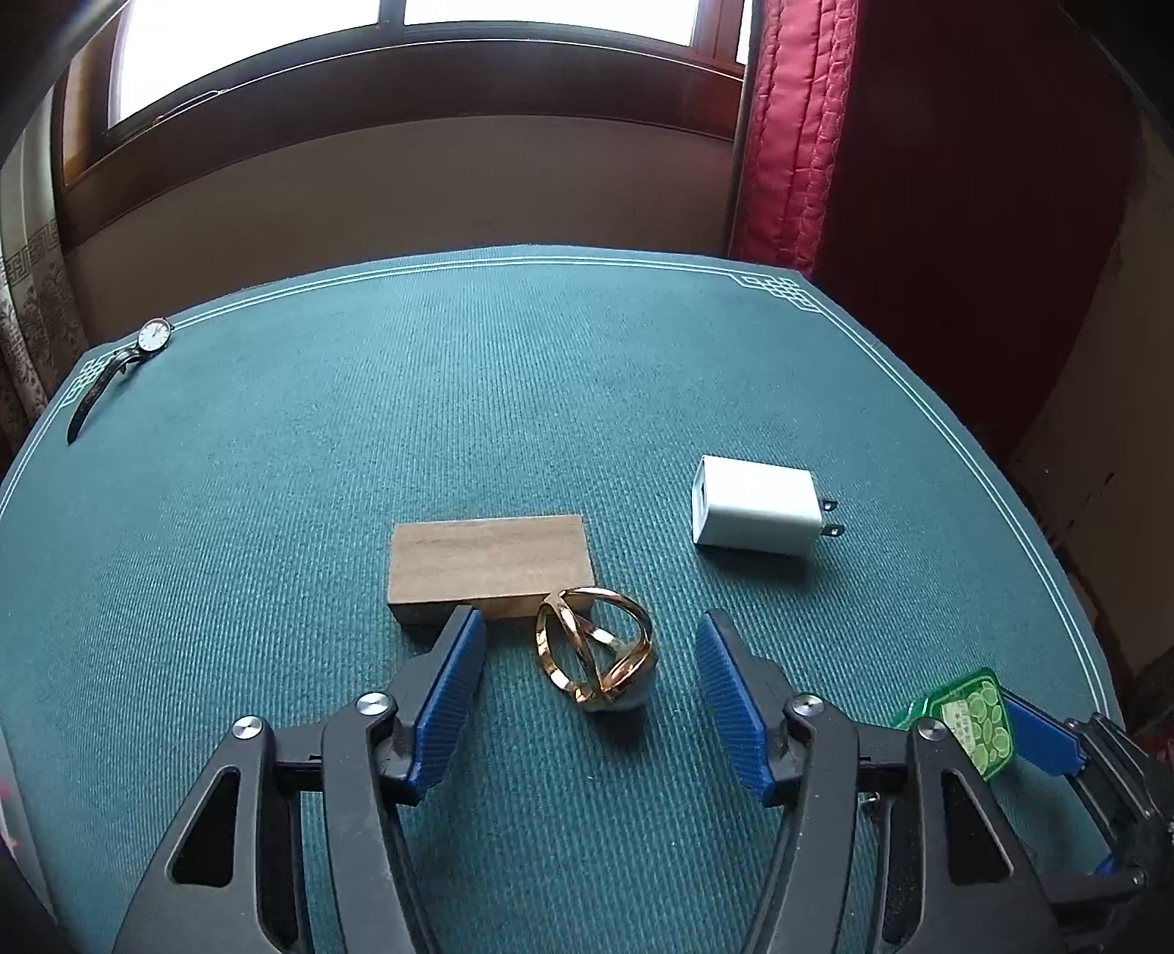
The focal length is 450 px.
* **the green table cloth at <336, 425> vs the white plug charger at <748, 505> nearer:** The white plug charger
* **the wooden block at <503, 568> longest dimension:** 58 mm
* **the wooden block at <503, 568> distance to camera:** 125 mm
